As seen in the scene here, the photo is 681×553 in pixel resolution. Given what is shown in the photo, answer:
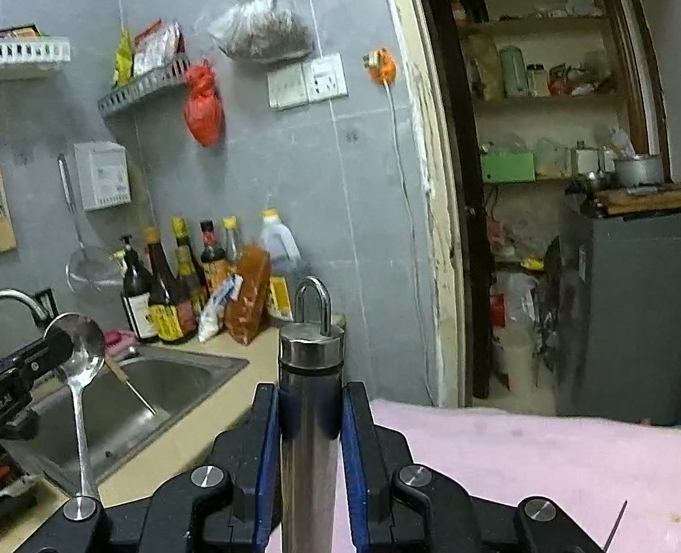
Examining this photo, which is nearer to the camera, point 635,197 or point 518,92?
point 635,197

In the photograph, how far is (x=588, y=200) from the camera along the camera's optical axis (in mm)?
1146

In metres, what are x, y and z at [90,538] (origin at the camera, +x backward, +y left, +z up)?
(-0.055, 0.044, -0.048)

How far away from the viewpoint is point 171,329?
0.861 metres

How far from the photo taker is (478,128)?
1856 millimetres

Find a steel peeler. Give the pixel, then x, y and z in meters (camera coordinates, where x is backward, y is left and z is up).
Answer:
[308, 443], at (-0.113, 0.008, -0.047)

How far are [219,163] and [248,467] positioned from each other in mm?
928

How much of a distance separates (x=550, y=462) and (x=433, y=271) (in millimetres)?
476

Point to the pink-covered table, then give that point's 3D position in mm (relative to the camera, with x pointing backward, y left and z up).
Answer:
(572, 463), at (-385, -266, -205)

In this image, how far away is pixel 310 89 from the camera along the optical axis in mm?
777

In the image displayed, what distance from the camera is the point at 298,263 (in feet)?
2.754

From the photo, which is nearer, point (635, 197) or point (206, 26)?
point (206, 26)

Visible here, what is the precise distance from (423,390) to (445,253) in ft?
1.028

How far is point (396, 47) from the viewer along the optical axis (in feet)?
2.283

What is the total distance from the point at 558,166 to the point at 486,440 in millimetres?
1656

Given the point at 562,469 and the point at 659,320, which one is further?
the point at 659,320

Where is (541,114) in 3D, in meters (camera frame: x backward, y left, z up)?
(-1.722, -0.963, 0.766)

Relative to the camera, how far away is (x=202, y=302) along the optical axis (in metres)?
0.944

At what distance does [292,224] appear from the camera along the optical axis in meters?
0.898
